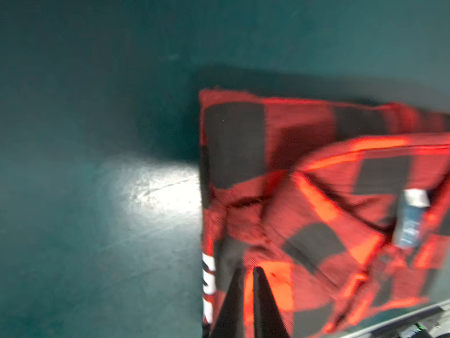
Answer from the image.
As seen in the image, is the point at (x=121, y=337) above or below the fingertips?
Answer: Below
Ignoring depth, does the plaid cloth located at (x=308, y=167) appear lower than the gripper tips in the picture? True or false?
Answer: False
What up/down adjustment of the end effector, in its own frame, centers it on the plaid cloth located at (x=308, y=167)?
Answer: 1.7 inches up
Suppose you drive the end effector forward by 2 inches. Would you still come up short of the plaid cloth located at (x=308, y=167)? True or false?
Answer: False
